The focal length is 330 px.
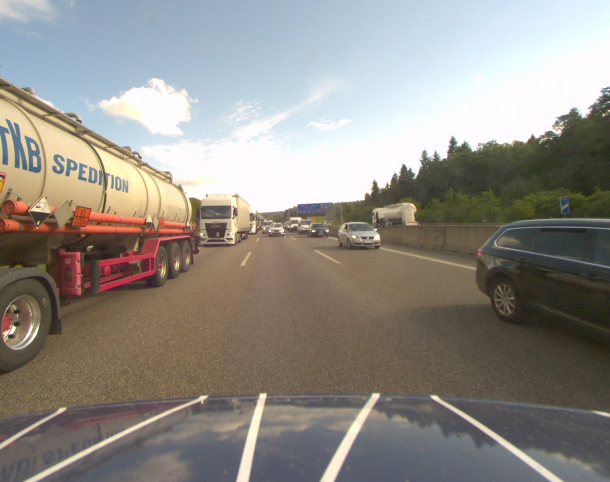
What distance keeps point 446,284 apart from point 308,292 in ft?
11.6

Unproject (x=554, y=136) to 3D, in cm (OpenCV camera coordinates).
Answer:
(5652, -2424, 8403)

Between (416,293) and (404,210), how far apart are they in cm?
4151

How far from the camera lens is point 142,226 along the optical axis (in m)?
7.07

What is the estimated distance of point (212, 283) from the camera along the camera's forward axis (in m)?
9.29

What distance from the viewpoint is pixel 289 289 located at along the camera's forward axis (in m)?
8.42

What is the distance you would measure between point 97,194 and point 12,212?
6.54 feet

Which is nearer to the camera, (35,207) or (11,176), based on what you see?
(11,176)

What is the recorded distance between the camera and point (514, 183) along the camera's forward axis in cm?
8471

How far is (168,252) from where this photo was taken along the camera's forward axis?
915 centimetres

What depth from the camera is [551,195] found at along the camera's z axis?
5126cm

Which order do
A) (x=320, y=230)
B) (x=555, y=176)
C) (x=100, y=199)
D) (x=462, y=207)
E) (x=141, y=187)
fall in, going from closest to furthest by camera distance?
(x=100, y=199) < (x=141, y=187) < (x=320, y=230) < (x=462, y=207) < (x=555, y=176)

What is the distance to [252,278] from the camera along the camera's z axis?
989 cm

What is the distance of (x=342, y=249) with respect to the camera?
19.2 meters

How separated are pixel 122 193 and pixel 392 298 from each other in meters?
6.00

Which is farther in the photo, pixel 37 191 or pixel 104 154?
pixel 104 154

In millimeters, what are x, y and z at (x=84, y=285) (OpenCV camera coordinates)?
(-3510, 706, 4908)

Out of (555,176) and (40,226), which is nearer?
(40,226)

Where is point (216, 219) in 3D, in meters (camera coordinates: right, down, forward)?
(-6.41, -1.53, 23.04)

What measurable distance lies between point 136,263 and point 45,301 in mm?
2707

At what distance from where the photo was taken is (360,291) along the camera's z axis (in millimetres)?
8116

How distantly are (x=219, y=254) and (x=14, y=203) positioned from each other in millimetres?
14684

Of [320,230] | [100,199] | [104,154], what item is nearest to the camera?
[100,199]
